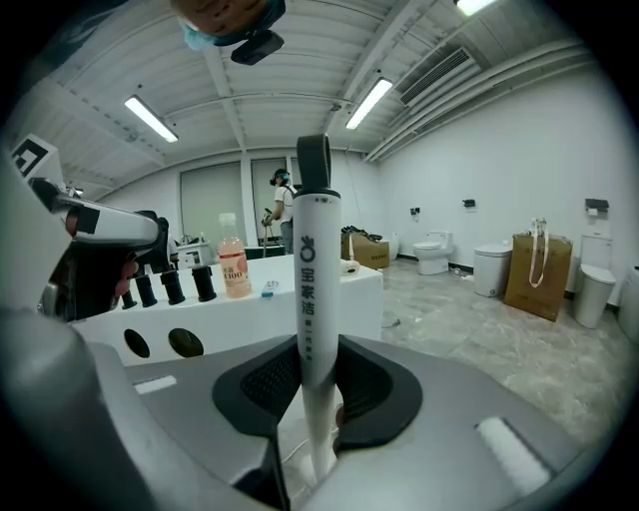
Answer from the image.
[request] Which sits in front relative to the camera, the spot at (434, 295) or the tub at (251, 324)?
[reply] tub at (251, 324)
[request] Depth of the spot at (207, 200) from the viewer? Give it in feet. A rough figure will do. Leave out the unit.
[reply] 9
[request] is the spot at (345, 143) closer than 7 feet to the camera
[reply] Nope.
